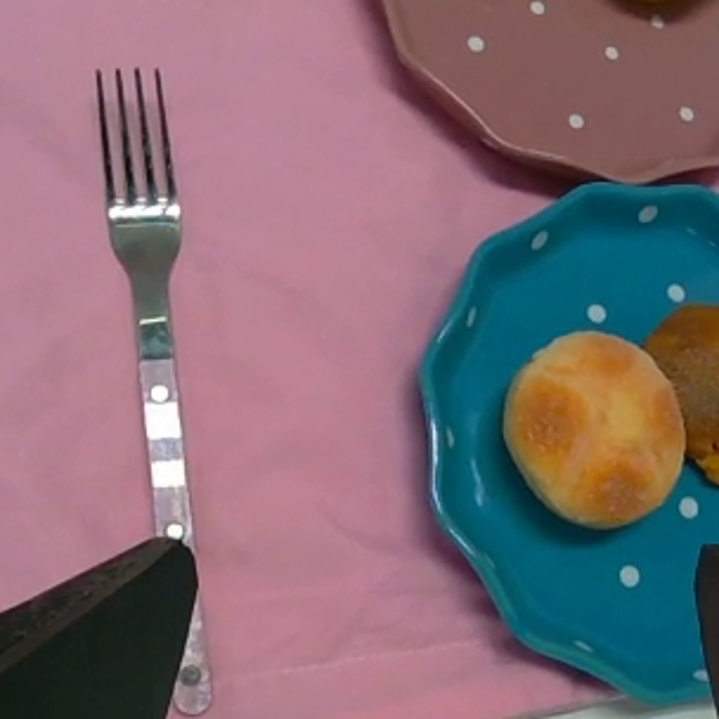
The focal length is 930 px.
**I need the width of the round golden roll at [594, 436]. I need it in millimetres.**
61 millimetres

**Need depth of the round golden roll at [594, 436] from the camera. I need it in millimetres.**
307 millimetres

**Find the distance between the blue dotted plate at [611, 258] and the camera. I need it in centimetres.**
36.5 centimetres

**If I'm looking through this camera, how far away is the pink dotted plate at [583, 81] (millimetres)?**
378 millimetres

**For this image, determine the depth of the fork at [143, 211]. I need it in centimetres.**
32.1 centimetres

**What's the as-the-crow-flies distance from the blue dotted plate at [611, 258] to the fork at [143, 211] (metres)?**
0.175 metres

